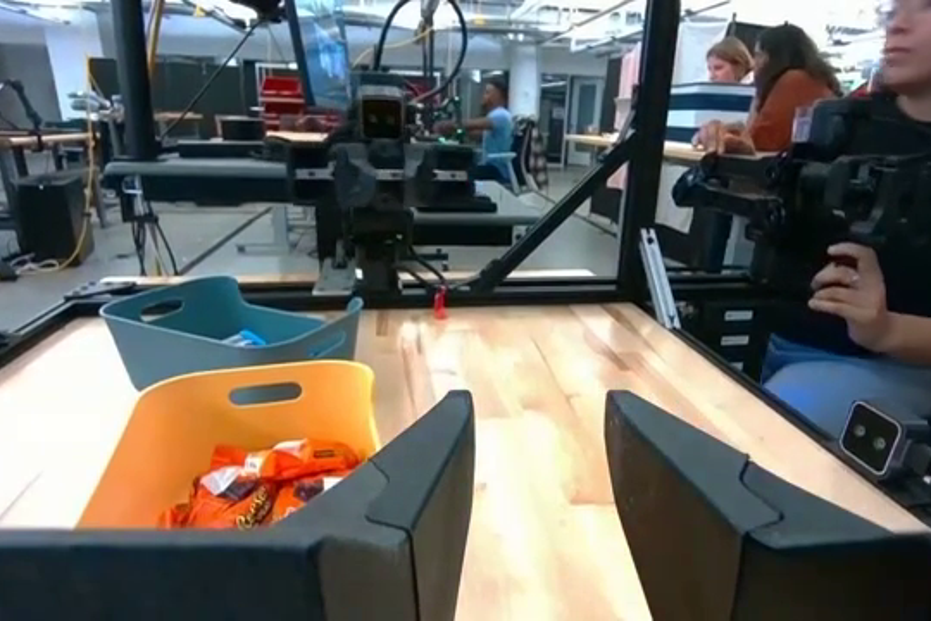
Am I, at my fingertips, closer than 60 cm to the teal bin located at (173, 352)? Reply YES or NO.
YES
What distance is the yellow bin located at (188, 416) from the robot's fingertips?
33 cm
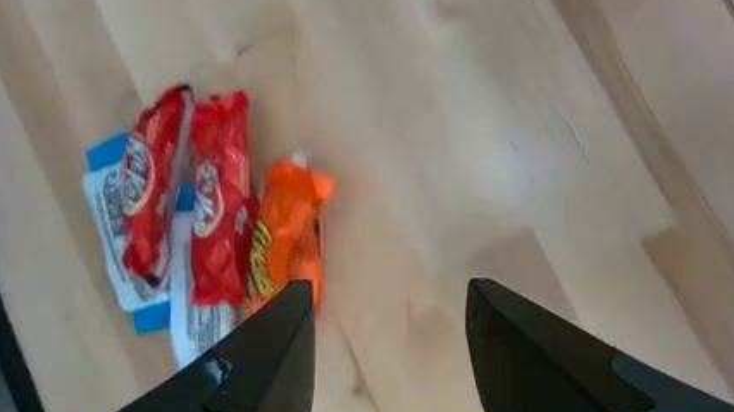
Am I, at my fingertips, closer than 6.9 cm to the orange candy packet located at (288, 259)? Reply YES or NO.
NO
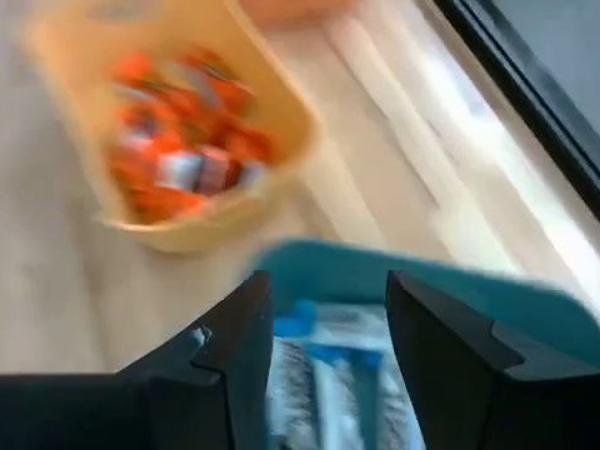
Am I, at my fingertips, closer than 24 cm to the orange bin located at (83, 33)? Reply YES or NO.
NO
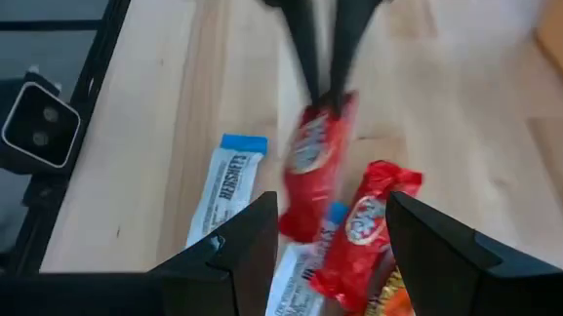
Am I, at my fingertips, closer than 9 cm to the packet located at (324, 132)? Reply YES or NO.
YES
